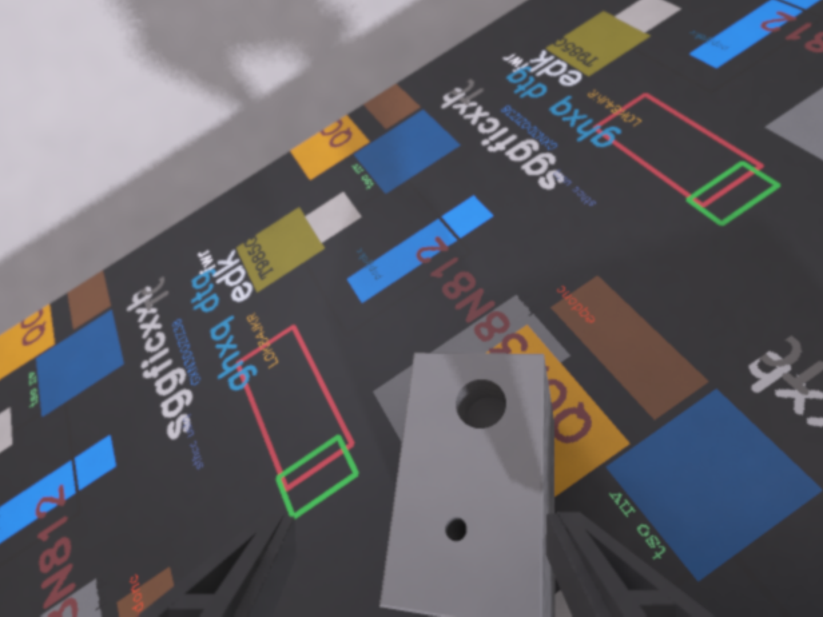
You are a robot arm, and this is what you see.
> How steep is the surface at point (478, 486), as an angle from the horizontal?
About 0°.
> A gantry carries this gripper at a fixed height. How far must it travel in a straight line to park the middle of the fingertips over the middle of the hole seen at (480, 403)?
About 1.3 inches.
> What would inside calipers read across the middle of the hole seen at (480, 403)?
About 0.5 inches.
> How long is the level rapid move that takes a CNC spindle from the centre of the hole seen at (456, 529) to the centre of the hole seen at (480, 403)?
About 1.2 inches.
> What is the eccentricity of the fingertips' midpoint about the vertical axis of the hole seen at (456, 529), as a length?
About 0.2 inches.
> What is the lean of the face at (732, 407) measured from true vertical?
About 90°.
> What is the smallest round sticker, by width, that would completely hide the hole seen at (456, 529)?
About 0.2 inches.
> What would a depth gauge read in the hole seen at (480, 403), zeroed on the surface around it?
About 0.6 inches.
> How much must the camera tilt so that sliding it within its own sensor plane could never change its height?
About 33°.
